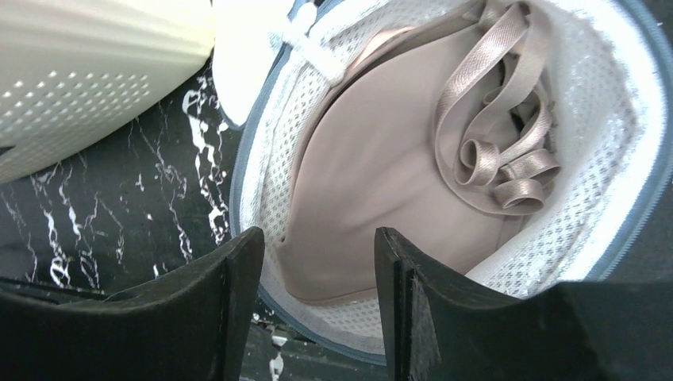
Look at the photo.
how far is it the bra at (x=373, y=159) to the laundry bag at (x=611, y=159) 9.6 centimetres
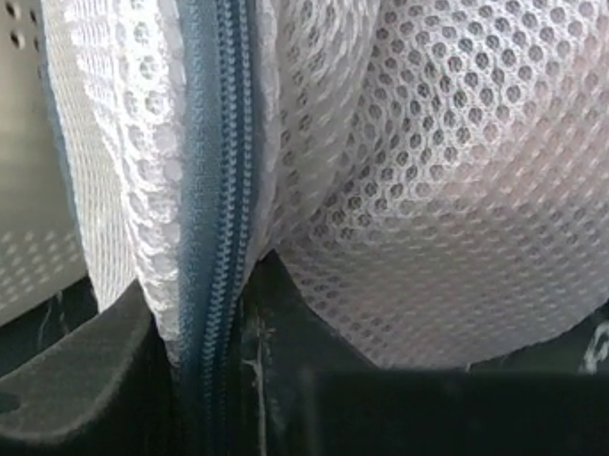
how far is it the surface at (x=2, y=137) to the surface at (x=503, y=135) 15.1 centimetres
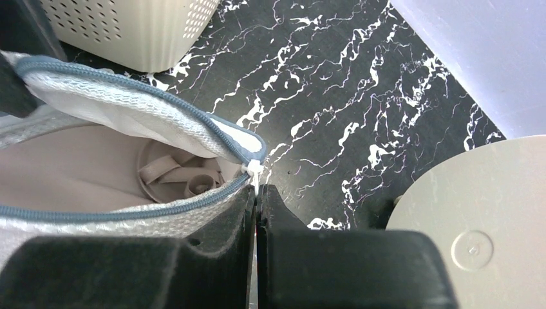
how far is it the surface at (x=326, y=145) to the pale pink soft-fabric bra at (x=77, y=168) 27.8 centimetres
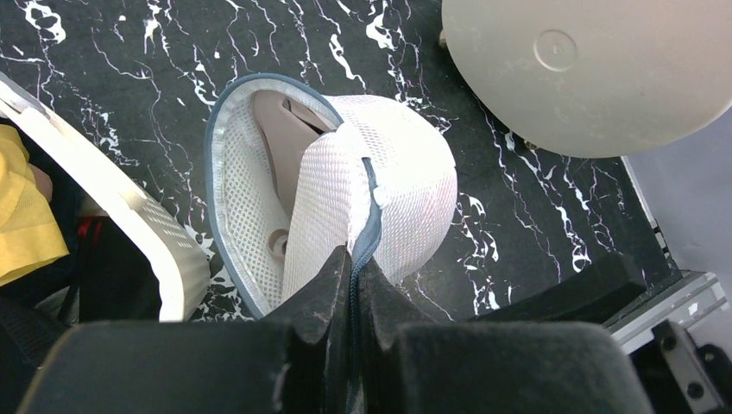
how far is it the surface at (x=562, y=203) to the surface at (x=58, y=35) 55.1 centimetres
